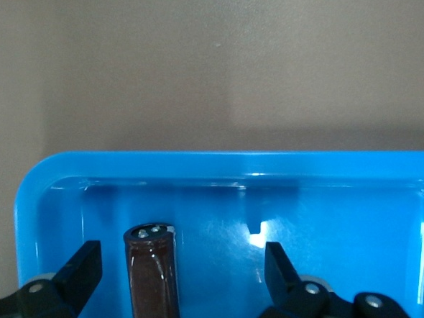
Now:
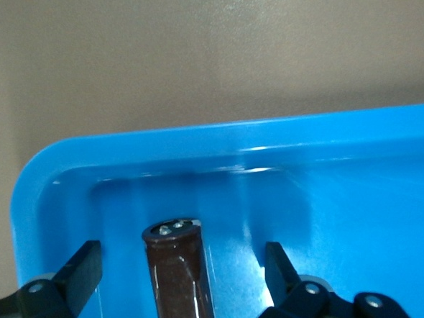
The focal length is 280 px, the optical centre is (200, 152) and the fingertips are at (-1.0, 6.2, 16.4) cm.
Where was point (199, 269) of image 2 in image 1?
[169, 268]
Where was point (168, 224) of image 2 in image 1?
[147, 227]
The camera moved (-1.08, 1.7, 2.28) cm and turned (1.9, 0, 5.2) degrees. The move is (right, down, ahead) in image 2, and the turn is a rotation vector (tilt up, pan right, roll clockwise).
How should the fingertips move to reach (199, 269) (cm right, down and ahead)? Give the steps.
Match in image 1: (169, 268)
Lens distortion: small
Without the rotation = (169, 268) rotated by (-1.9, 0, -5.2) degrees = (180, 281)
Parallax in x = 180 − 199 = -19 px
Pixels from centre = 180 − 200 = -20 px
Depth = (focal length × move right − pixels from centre × move ahead) ÷ parallax = (280 × (-1.08) − (-20) × 2.28) ÷ (-19) = (-302.4 − (-45.6)) ÷ (-19) = -256.8 ÷ (-19) = 13.5 cm
Right of the camera = (x − centre x) × depth ÷ focal length = (199 − 200) × 13.5 ÷ 280 = 0.0 cm
Down from the camera = (y − centre y) × depth ÷ focal length = (269 − 152) × 13.5 ÷ 280 = 5.6 cm
Offset = (right, down, depth) − fingertips = (0.0, 5.6, 13.5) − (-1.0, 6.2, 16.4) = (1.0, -0.6, -2.9) cm
Between the fingers? maybe
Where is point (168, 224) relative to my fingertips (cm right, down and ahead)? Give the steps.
Match in image 1: (147, 227)
Lens distortion: small
Without the rotation = (147, 227) rotated by (-1.9, 0, -5.2) degrees = (154, 242)
Parallax in y = 242 − 224 = 18 px
Pixels from centre = 242 − 152 = 90 px
Depth = (focal length × move down − pixels from centre × move ahead) ÷ parallax = (280 × 1.7 − 90 × 2.28) ÷ 18 = (476 − 205.2) ÷ 18 = 270.8 ÷ 18 = 15.0 cm
Right of the camera = (x − centre x) × depth ÷ focal length = (168 − 200) × 15.0 ÷ 280 = -1.7 cm
Down from the camera = (y − centre y) × depth ÷ focal length = (224 − 152) × 15.0 ÷ 280 = 3.9 cm
Offset = (right, down, depth) − fingertips = (-1.7, 3.9, 15.0) − (-1.0, 6.2, 16.4) = (-0.7, -2.3, -1.4) cm
Between the fingers? no
